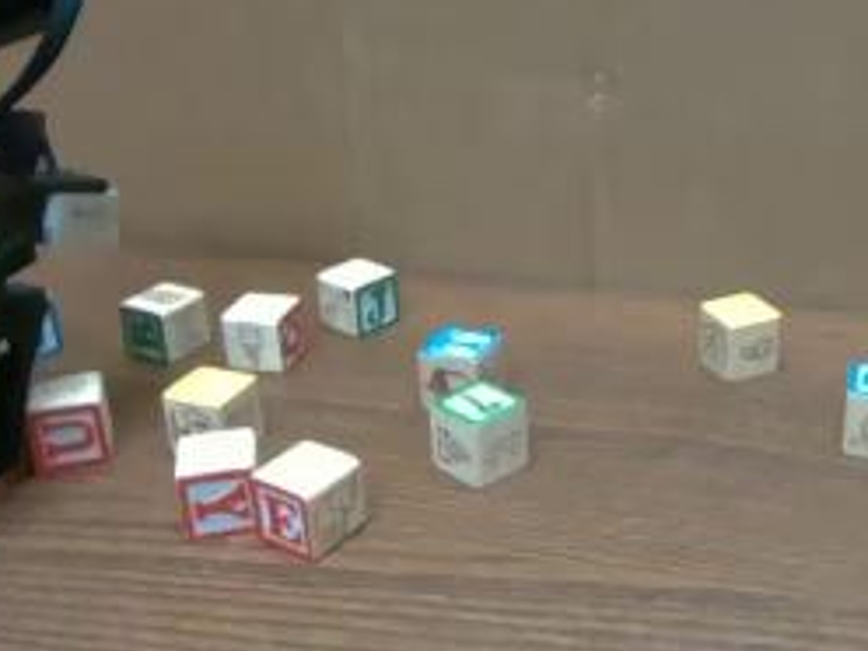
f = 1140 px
Estimate the camera's range to the lettered cube at (313, 481). Write numbers in words.
Forty-two centimetres.
Hey, how wide's the lettered cube at (313, 481)? Write numbers in words.
Four centimetres.
